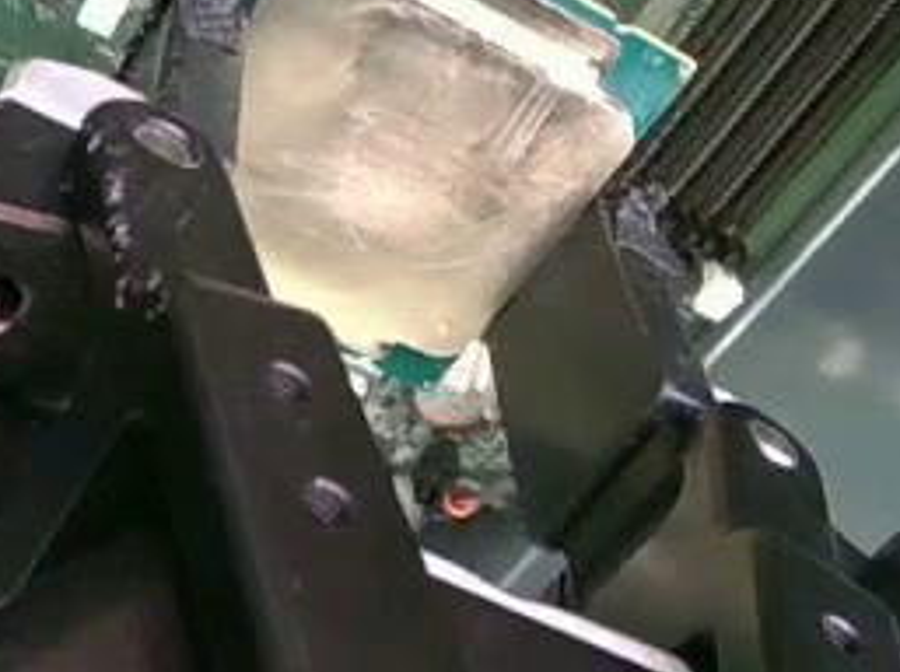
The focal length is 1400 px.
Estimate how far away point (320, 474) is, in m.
0.080
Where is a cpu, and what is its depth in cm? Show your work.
Pixel: (421, 110)
Endpoints: (244, 41), (565, 226)
Size in pixels = sqrt((565 - 244)^2 + (226 - 41)^2) = 370 px
Real size ≈ 4.0 cm
Distance = focal length * real size / size in pixels = 1400 * 4.0 / 370 = 15.1 cm
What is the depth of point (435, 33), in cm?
13.8
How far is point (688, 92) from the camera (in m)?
0.270
